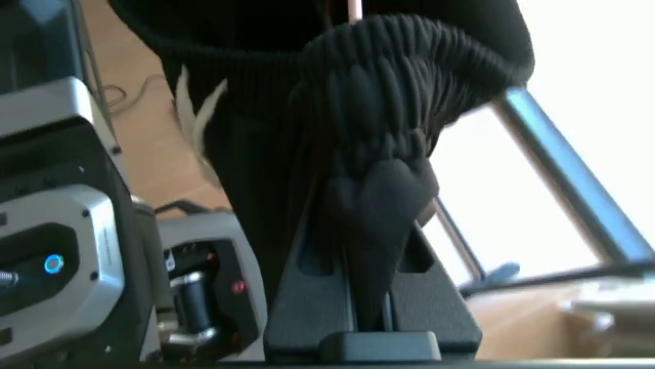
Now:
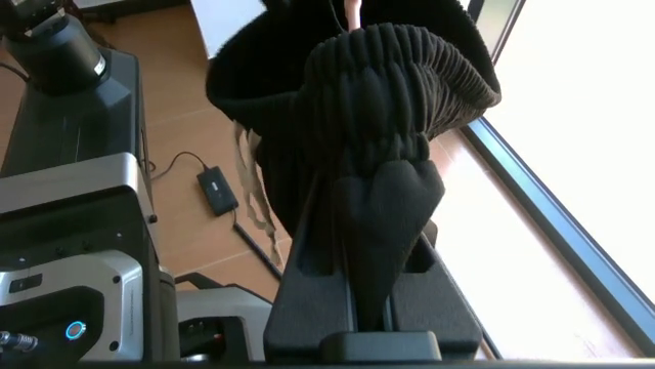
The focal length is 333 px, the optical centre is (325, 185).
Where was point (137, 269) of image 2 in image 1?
[106, 202]
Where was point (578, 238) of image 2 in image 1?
[559, 146]
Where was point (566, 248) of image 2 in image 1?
[546, 157]
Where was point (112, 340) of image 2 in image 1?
[91, 271]
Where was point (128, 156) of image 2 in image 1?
[75, 82]
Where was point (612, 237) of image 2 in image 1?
[591, 144]
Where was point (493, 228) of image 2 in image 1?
[477, 140]
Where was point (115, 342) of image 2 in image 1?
[94, 273]
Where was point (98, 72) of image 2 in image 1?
out of view
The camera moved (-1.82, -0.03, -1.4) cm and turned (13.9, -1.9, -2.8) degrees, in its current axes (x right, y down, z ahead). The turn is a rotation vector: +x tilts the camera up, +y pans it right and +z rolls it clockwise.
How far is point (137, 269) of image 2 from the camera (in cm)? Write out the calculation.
Match in image 1: (106, 202)
Lens distortion: small
With the camera's turn undone = (106, 202) rotated by (-13.9, 1.9, 2.8) degrees = (111, 273)
Disparity in x = 111 - 137 = -26 px
Pixels from centre = 111 - 325 = -214 px
Depth = (focal length * move right - pixels from centre * move ahead) / disparity = (333 * (-1.82) - (-214) * (-1.4)) / (-26) = (-606.06 - 299.6) / (-26) = -905.66 / (-26) = 34.8 cm
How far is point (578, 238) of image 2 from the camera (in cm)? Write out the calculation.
Match in image 1: (559, 146)
Lens distortion: small
With the camera's turn undone = (559, 146) rotated by (-13.9, 1.9, 2.8) degrees = (577, 239)
Disparity in x = 577 - 578 = -1 px, too small to triangulate
Estimated depth ~ 115.2 cm
